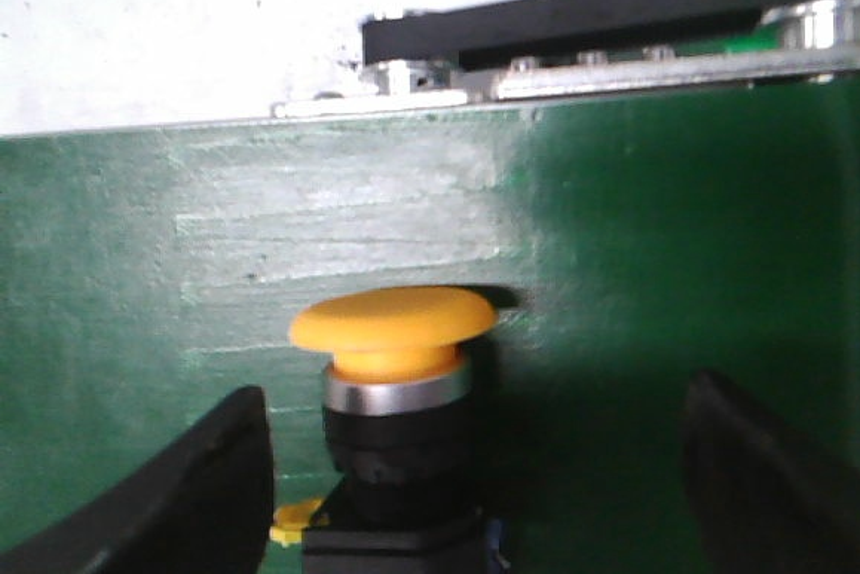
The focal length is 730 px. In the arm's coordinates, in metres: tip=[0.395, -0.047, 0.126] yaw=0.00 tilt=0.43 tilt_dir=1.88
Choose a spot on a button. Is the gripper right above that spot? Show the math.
Button: pixel (394, 409)
Spot straight below the gripper: (516, 391)
Error right in the image ≈ -0.021 m
Error up in the image ≈ 0.000 m
Image right, in the arm's axes = (cos(yaw), sin(yaw)) = (cos(0.00), sin(0.00)) = (1.000, 0.000)
Image up, in the arm's axes = (-sin(yaw), cos(yaw)) = (0.000, 1.000)
Move = error right · image right + error up · image up = -0.021 · (1.000, 0.000) + 0.000 · (0.000, 1.000) = (-0.021, 0.000) m
Target = tip + move = (0.395, -0.047) + (-0.021, 0.000) = (0.374, -0.047) m
Length of the move = √((-0.021)² + 0.000²) = 0.021 m
Lined up (within 0.02 m)? 0.021 ≥ 0.02, so no
